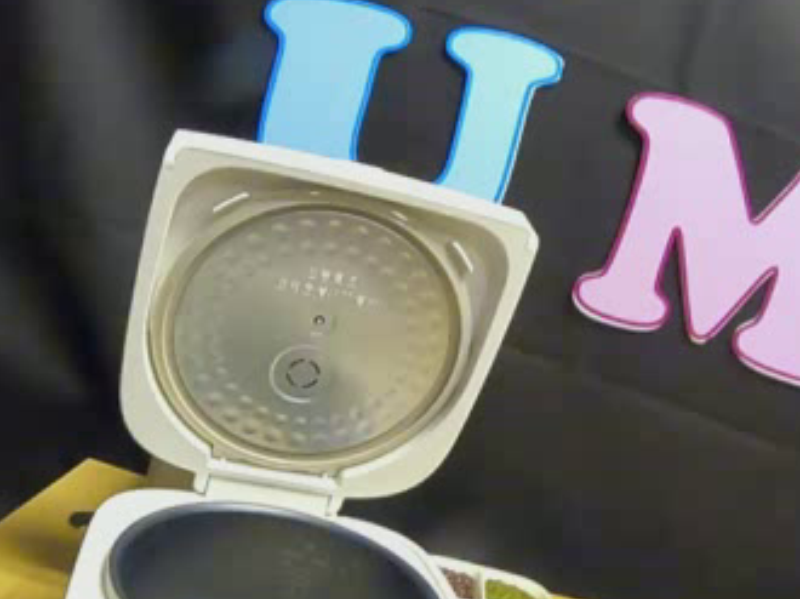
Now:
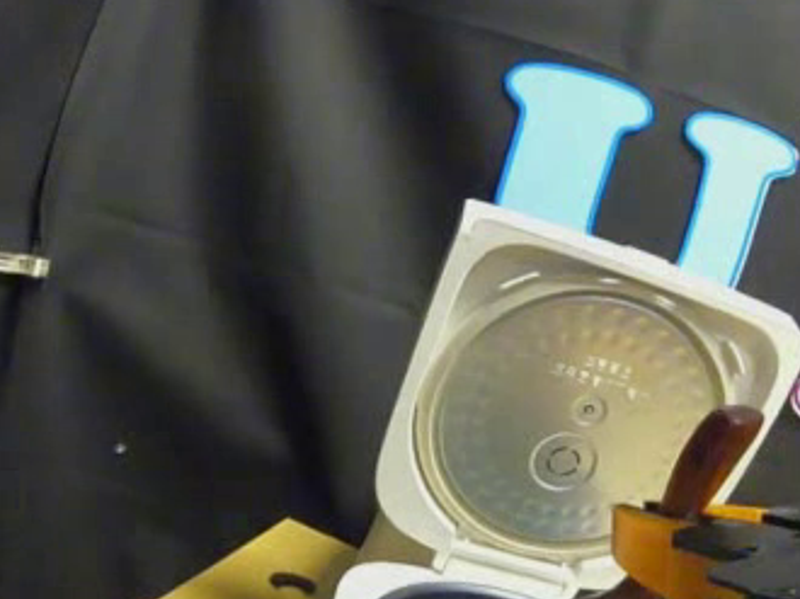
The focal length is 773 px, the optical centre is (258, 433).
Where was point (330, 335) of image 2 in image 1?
[107, 275]
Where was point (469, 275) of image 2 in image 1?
[178, 202]
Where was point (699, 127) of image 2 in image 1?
[460, 42]
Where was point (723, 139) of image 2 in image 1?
[486, 52]
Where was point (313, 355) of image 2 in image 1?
[95, 295]
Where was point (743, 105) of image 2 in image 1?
[505, 19]
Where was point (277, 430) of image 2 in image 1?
[71, 372]
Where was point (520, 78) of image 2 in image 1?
[279, 10]
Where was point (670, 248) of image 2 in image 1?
[428, 161]
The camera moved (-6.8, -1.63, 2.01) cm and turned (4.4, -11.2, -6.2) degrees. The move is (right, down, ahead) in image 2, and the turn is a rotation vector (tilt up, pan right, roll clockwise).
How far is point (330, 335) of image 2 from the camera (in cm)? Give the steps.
Same point in image 1: (107, 275)
Lens distortion: too large to triangulate
Depth ≈ 87.1 cm
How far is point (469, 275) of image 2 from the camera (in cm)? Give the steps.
Same point in image 1: (178, 202)
Lens distortion: too large to triangulate
Depth ≈ 43.7 cm
